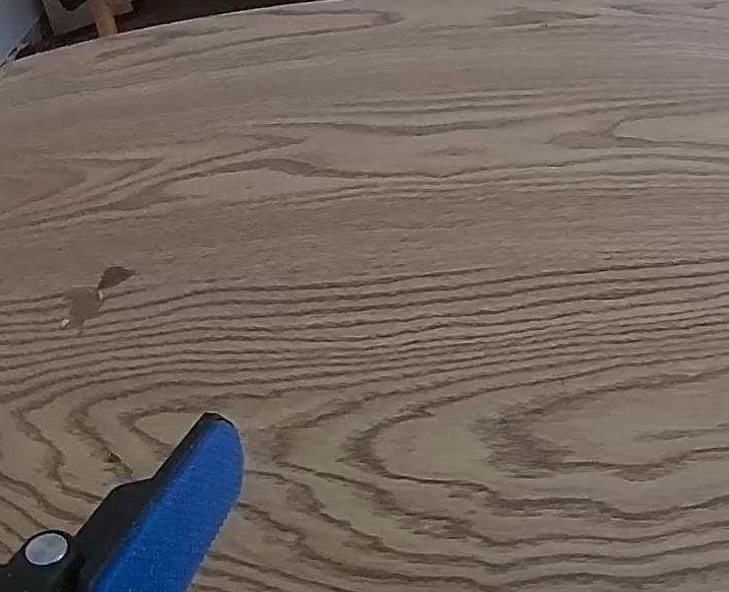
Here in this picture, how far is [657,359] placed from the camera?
224 mm

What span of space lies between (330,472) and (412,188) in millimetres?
150

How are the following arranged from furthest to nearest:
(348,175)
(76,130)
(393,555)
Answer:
(76,130) > (348,175) > (393,555)

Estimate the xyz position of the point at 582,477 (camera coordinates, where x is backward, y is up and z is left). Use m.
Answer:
(-0.201, -0.064, -0.073)

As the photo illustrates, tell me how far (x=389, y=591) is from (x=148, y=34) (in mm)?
451

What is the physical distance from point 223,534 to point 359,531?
4.9 cm

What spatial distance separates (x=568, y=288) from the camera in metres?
0.253

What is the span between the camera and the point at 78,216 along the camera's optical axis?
326 millimetres

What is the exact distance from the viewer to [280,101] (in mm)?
369

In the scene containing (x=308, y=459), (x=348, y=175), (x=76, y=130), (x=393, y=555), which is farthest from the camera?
(x=76, y=130)

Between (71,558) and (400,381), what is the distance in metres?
0.174

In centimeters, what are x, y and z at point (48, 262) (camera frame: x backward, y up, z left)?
(-30.7, 1.4, 17.2)

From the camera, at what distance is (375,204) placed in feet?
0.987

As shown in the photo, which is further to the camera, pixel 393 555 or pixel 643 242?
pixel 643 242

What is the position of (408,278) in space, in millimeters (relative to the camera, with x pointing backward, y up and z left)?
(-269, 7, -19)

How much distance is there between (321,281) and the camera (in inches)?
10.78

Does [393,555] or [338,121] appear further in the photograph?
[338,121]

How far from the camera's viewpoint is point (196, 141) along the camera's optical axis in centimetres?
35.4

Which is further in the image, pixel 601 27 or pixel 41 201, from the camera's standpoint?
pixel 601 27

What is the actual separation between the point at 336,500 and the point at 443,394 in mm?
56

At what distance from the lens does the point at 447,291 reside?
261mm

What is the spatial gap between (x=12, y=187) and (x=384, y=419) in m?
0.292

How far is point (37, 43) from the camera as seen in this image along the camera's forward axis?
4.834 feet
